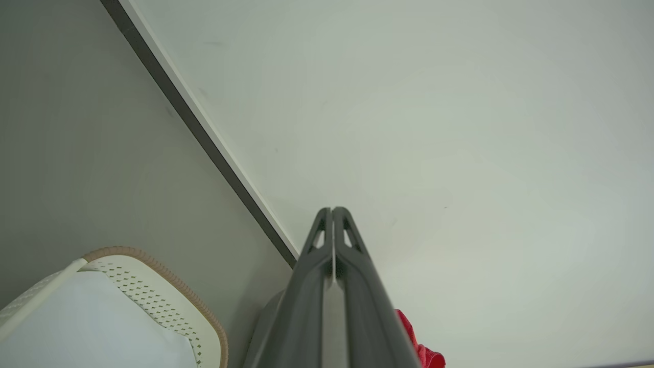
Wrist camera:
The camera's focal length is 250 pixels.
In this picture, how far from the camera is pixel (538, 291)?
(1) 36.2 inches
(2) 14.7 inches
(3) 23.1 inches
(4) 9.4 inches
(1)
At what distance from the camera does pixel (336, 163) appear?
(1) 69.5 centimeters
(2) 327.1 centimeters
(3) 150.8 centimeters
(1)
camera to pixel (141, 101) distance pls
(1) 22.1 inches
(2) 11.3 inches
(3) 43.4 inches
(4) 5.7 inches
(1)
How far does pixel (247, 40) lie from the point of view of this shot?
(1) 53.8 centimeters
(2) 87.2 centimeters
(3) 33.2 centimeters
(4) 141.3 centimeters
(1)
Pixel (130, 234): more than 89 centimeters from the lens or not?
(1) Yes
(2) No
(2)
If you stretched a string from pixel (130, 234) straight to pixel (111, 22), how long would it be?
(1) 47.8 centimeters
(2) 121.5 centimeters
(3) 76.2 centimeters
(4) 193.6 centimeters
(1)
